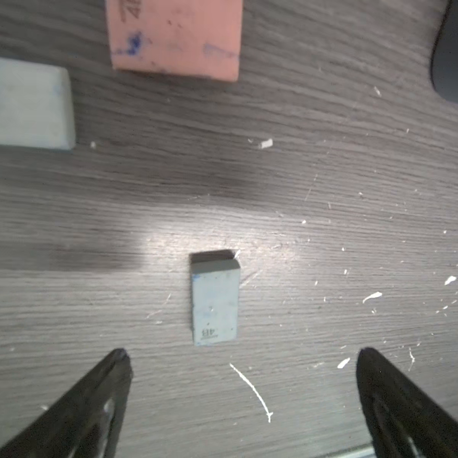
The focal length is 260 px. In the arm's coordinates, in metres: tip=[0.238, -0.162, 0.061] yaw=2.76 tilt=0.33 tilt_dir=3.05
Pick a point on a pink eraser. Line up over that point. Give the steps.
Pink eraser: at (179, 37)
Going straight down, the gripper lands at: (214, 295)
Gap right in the picture ~ -0.008 m
Gap up in the picture ~ 0.106 m
Picture right, in the arm's axes = (cos(yaw), sin(yaw)) = (cos(2.76), sin(2.76)) = (-0.928, 0.372)
Picture up, in the arm's axes = (-sin(yaw), cos(yaw)) = (-0.372, -0.928)
Move = gap right * picture right + gap up * picture up = -0.008 * (-0.928, 0.372) + 0.106 * (-0.372, -0.928) = (-0.032, -0.101) m
New position = tip + move = (0.238, -0.162) + (-0.032, -0.101) = (0.206, -0.263) m
Length of the move = sqrt((-0.032)**2 + (-0.101)**2) = 0.106 m
Lined up before the move (within 0.02 m)? 0.106 >= 0.02, so no
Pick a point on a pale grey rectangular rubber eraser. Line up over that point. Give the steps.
Pale grey rectangular rubber eraser: at (215, 275)
Going straight down, the gripper lands at: (214, 295)
Gap right in the picture ~ 0.001 m
Gap up in the picture ~ 0.010 m
Picture right, in the arm's axes = (cos(yaw), sin(yaw)) = (cos(2.76), sin(2.76)) = (-0.928, 0.372)
Picture up, in the arm's axes = (-sin(yaw), cos(yaw)) = (-0.372, -0.928)
Move = gap right * picture right + gap up * picture up = 0.001 * (-0.928, 0.372) + 0.010 * (-0.372, -0.928) = (-0.005, -0.009) m
New position = tip + move = (0.238, -0.162) + (-0.005, -0.009) = (0.233, -0.171) m
Length of the move = sqrt((-0.005)**2 + (-0.009)**2) = 0.010 m
Lined up before the move (within 0.02 m)? 0.010 < 0.02, so yes
